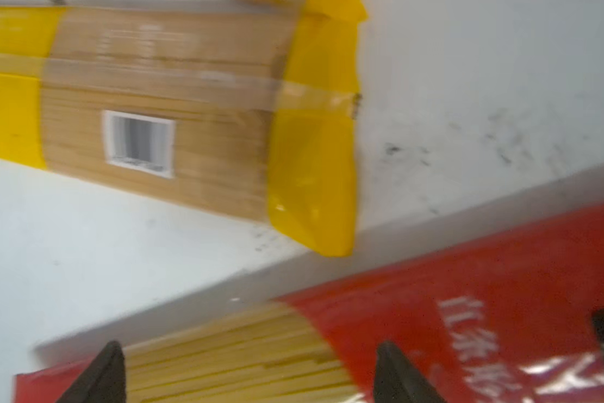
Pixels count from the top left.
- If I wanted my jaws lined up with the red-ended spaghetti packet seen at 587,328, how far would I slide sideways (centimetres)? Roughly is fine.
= right 9
